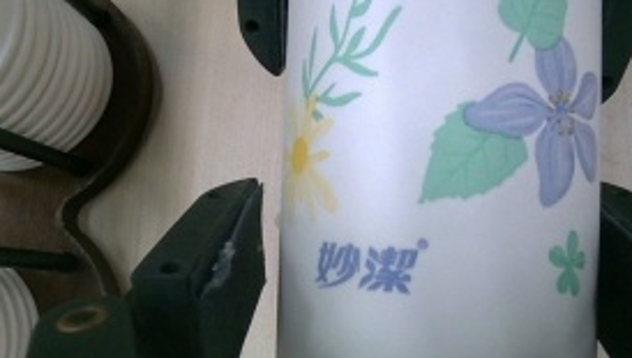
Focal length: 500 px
what is distance of pixel (377,116) to the camera
(Unit: cm)
5.8
Camera distance of pixel (326,72)? (Unit: cm)
7.0
Which is at less depth: pixel (1,70) or pixel (100,49)?
pixel (1,70)
